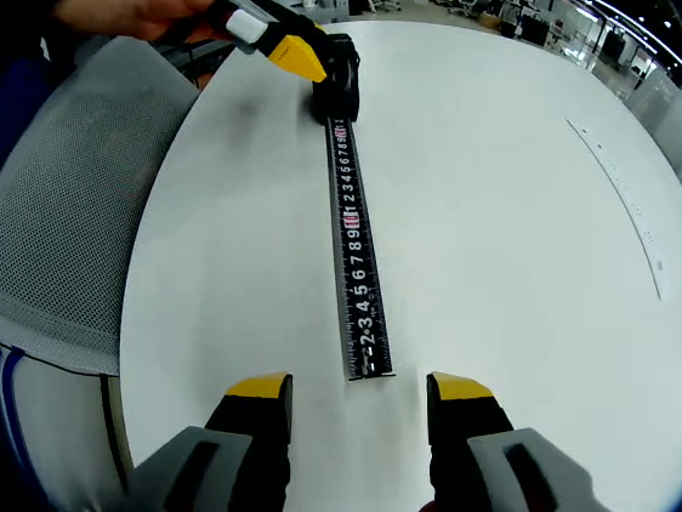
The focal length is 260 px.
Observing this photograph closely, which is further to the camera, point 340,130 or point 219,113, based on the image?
point 219,113

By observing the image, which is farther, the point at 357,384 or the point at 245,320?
the point at 245,320

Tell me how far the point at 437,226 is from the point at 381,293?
6.6cm

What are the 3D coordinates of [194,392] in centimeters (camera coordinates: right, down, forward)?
(-10.6, 9.7, 14.4)

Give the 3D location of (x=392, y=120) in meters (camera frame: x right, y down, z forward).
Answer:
(0.052, -0.139, 0.234)

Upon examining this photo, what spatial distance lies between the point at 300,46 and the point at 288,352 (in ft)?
0.740

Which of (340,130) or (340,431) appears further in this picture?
(340,130)

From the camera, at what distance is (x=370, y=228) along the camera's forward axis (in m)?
0.184

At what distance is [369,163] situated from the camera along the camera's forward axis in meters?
0.210

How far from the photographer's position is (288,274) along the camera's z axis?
17.5 centimetres

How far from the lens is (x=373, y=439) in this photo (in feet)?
0.412

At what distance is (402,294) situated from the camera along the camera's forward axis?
0.532 feet

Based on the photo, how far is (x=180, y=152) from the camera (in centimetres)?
25.2

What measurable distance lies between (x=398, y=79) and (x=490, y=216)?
0.746 ft

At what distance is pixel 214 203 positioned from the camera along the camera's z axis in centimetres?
20.9

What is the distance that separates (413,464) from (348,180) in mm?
205

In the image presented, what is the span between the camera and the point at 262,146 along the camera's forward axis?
23.4 cm

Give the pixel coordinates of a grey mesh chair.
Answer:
(51, 202)
